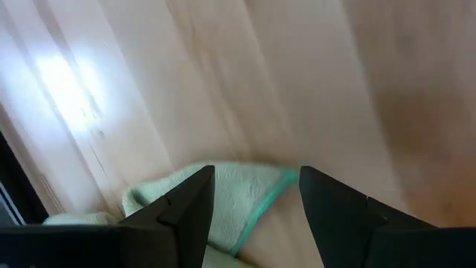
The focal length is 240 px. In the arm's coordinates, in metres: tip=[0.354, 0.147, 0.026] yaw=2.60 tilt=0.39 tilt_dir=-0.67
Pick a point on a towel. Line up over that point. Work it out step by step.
Towel: pixel (250, 183)
Spot straight below the gripper: (280, 151)
Error right in the image ≈ -0.016 m
Error up in the image ≈ -0.020 m
Image right, in the arm's axes = (cos(yaw), sin(yaw)) = (cos(2.60), sin(2.60)) = (-0.857, 0.516)
Image up, in the arm's axes = (-sin(yaw), cos(yaw)) = (-0.516, -0.857)
Move = error right · image right + error up · image up = -0.016 · (-0.857, 0.516) + (-0.020) · (-0.516, -0.857) = (0.024, 0.009) m
Target = tip + move = (0.354, 0.147) + (0.024, 0.009) = (0.378, 0.156) m
Length of the move = √(0.024² + 0.009²) = 0.026 m
Lined up before the move (within 0.02 m)? 0.026 ≥ 0.02, so no
